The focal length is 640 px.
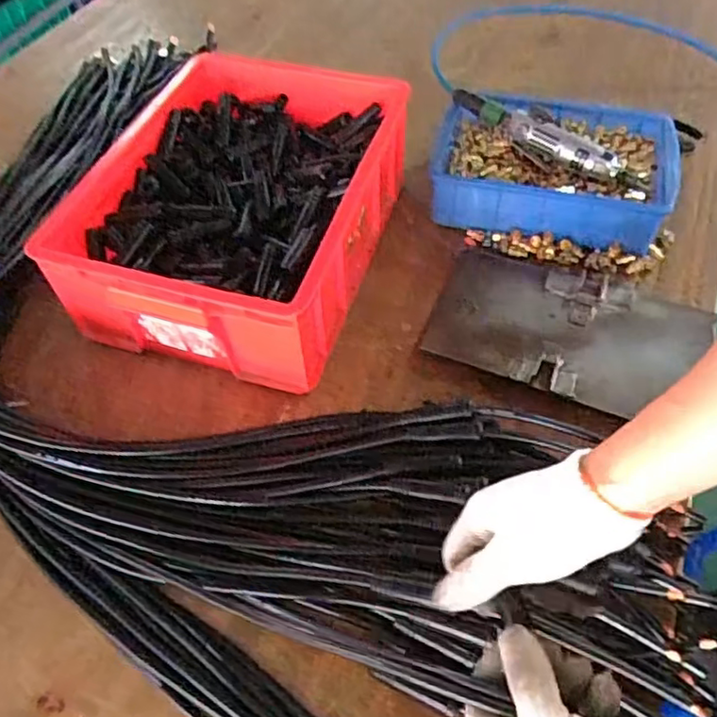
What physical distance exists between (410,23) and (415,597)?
1.123 metres

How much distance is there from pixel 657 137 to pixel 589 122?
0.293 feet

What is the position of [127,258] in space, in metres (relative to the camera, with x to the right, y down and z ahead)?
(-0.253, -0.110, 0.700)

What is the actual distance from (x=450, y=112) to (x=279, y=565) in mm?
634

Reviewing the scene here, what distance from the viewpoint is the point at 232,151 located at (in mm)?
796

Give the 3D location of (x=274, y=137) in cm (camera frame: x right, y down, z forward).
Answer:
(-10.6, -27.7, 80.0)

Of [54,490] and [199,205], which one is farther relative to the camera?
[199,205]

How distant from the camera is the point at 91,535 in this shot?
1.888ft

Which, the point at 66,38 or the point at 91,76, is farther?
the point at 66,38

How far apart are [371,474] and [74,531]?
27.4 cm

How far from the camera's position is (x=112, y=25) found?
123.0 cm

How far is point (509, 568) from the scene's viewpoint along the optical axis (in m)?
0.417

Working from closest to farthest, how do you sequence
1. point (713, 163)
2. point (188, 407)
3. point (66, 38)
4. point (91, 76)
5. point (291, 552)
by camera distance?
1. point (291, 552)
2. point (188, 407)
3. point (713, 163)
4. point (91, 76)
5. point (66, 38)

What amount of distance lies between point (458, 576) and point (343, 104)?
2.121ft

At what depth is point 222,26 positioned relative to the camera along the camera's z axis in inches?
46.39

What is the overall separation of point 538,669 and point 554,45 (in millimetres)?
1048

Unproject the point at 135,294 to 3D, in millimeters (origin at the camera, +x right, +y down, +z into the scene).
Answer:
(-217, -62, 620)

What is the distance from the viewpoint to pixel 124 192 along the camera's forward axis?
0.727 m

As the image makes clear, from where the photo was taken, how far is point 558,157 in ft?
2.696

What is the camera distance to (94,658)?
54.4cm

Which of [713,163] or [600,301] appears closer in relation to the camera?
[600,301]

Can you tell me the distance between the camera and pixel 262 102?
33.48 inches

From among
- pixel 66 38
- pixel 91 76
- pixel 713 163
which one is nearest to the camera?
pixel 713 163
